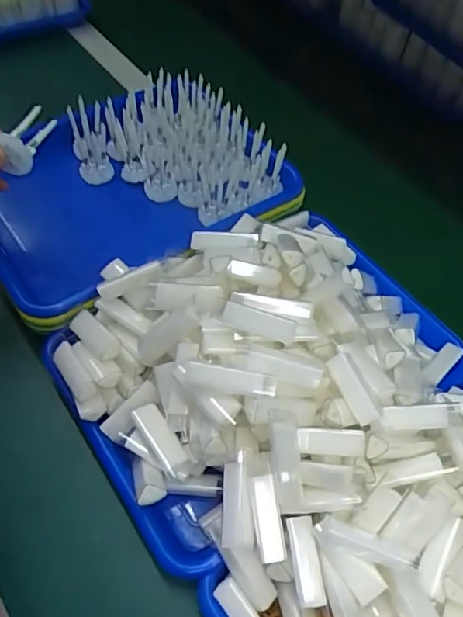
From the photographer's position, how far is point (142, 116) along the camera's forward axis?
2.040 ft

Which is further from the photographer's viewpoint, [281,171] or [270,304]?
[281,171]

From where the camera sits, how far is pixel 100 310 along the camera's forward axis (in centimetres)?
44.5

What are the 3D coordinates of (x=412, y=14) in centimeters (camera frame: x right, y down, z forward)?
(26.5, -43.1, 75.7)

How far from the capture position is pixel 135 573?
0.390 meters

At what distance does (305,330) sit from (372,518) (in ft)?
0.462

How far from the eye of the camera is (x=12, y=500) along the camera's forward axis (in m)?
0.424

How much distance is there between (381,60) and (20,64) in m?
0.578

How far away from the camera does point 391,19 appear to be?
802 mm

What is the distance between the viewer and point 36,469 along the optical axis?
439mm

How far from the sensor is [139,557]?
0.397 meters

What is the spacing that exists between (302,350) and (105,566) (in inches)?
8.94

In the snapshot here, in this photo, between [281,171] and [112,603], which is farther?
[281,171]

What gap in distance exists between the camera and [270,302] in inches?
15.82

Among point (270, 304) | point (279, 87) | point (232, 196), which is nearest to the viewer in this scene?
point (270, 304)

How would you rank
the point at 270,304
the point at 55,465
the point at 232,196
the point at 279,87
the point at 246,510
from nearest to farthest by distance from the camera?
the point at 246,510, the point at 270,304, the point at 55,465, the point at 232,196, the point at 279,87

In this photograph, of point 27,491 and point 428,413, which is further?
point 27,491

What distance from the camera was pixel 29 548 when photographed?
40.1cm

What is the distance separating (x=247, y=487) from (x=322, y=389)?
94mm

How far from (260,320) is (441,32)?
1.869 ft

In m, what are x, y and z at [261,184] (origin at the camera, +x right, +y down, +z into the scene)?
(0.034, -0.140, 0.582)

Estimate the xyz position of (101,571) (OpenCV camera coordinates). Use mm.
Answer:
(-101, 203, 392)

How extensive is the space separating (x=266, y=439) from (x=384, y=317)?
151 millimetres
